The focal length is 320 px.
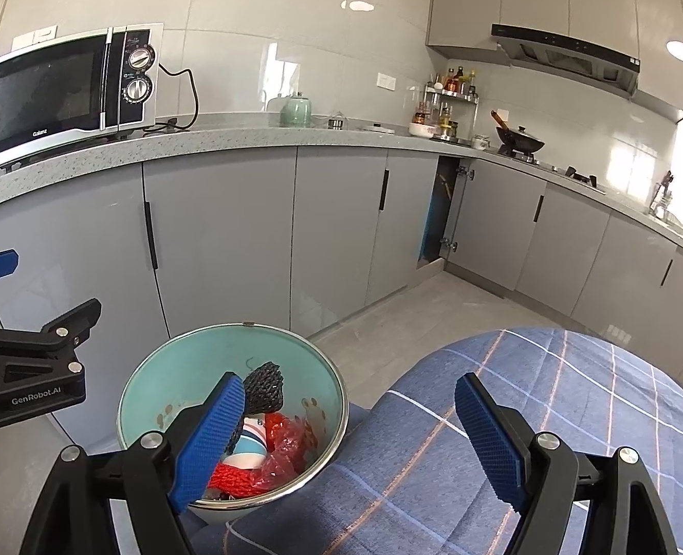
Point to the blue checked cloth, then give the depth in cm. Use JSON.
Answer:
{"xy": [526, 389], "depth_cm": 27.3}

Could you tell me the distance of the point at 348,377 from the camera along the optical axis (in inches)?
42.47

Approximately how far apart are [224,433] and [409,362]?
3.827 feet

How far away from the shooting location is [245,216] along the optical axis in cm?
72.9

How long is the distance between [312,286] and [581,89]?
2111mm

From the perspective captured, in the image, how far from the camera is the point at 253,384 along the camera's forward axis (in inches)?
13.54

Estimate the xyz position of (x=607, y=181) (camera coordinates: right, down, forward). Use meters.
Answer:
(1.696, -0.646, 1.427)

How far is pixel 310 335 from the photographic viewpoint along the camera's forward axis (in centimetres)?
113.7

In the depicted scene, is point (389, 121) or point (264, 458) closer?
point (264, 458)

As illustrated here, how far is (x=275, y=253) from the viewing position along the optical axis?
0.849 meters

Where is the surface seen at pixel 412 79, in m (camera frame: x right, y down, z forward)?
(0.456, -1.310, 1.763)

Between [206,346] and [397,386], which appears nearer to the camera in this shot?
[397,386]

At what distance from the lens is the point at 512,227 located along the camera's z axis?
153.2 centimetres

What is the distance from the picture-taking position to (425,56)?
68.47 inches

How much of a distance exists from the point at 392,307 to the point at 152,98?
4.222 feet

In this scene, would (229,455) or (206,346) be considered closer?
(229,455)

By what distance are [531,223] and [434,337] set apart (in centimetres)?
82.2

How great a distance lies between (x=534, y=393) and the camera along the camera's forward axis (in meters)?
0.268
